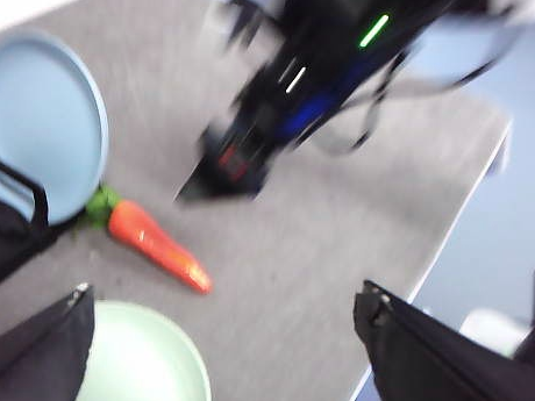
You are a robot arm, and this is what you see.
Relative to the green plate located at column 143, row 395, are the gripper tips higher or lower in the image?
Higher.
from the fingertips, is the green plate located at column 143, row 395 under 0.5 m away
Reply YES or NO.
YES.
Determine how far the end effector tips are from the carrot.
0.448 m.
